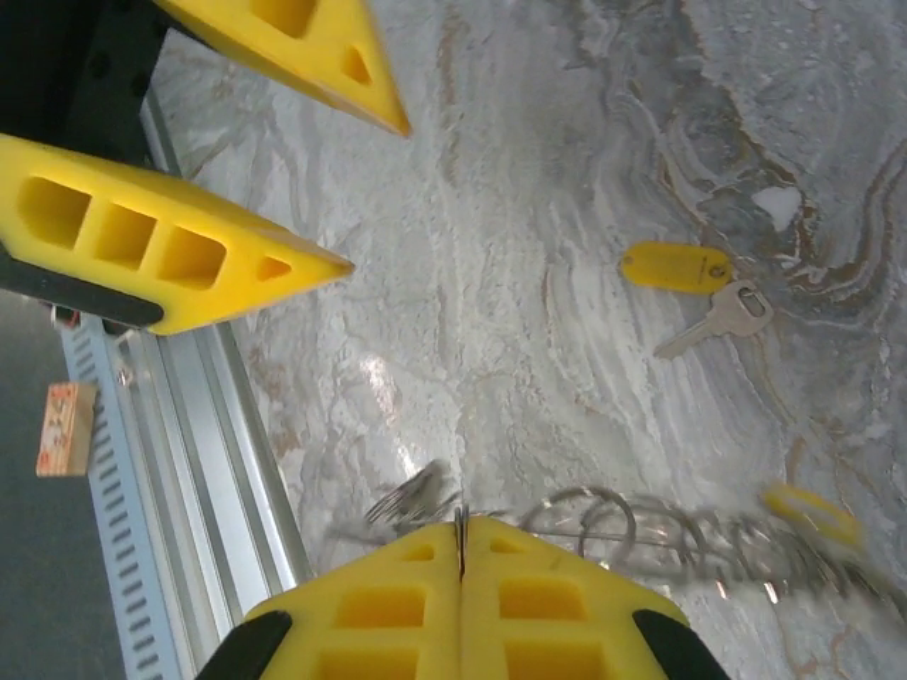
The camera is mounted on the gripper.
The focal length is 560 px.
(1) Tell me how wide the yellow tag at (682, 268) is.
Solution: It measures about 2.2 cm.
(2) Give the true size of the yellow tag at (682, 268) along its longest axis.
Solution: 4.8 cm.
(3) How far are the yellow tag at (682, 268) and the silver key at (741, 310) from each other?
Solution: That's roughly 3.2 cm.
